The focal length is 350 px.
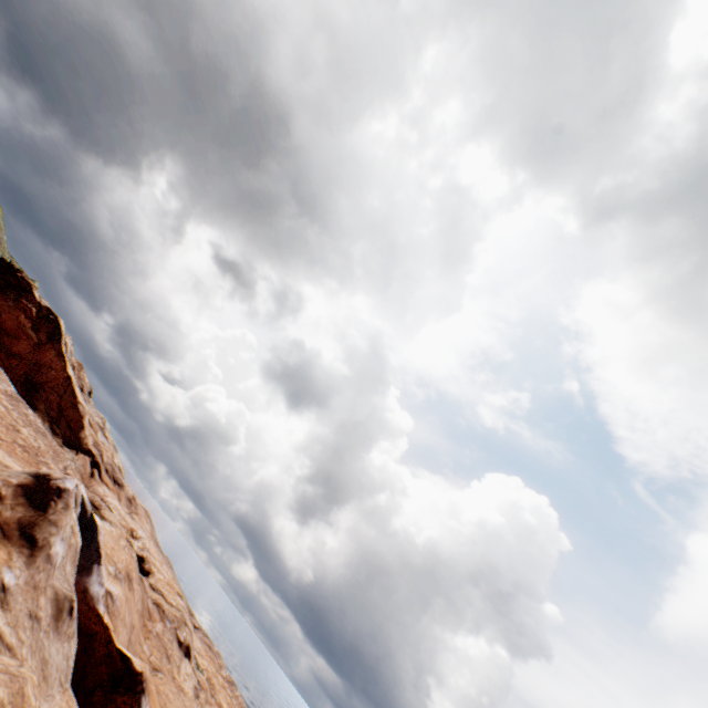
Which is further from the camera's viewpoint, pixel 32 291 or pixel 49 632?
pixel 32 291

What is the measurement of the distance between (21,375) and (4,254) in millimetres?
17378

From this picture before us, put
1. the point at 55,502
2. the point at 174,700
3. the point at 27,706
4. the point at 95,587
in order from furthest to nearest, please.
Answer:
the point at 174,700, the point at 95,587, the point at 55,502, the point at 27,706

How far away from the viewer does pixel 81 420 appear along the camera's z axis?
44156 mm

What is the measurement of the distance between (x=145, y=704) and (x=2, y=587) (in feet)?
41.2

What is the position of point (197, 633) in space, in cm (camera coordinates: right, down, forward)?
(-2291, 4088, 5181)

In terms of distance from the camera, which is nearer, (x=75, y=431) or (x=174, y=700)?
(x=174, y=700)

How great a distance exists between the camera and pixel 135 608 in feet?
91.1

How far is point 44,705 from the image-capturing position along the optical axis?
46.8ft

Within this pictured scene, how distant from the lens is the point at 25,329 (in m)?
41.5

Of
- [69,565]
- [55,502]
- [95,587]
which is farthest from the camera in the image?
[95,587]

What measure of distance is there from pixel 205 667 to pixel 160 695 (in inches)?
1109

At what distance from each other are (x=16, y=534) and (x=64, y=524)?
2.56 m

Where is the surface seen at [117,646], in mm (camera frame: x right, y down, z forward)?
(-14303, 17719, 21438)

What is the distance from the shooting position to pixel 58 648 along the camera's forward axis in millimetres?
16641

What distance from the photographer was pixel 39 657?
1517cm

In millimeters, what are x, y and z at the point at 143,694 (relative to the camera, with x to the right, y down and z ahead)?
(-12278, 19819, 20625)

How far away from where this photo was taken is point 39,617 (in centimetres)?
1585

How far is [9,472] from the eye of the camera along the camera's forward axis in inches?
733

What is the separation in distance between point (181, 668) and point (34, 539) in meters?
23.1

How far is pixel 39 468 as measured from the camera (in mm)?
24281

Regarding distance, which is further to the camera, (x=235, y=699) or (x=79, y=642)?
(x=235, y=699)

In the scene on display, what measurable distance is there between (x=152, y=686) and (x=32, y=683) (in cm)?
1374
